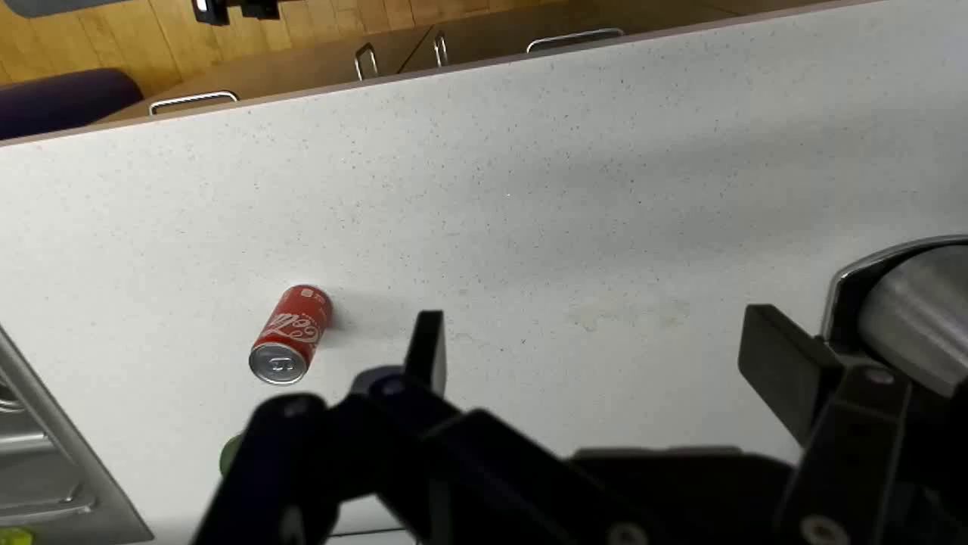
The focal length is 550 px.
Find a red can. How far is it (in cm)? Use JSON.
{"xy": [283, 349], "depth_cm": 52.5}
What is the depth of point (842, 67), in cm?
49.1
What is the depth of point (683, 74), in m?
0.494
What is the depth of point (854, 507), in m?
0.073
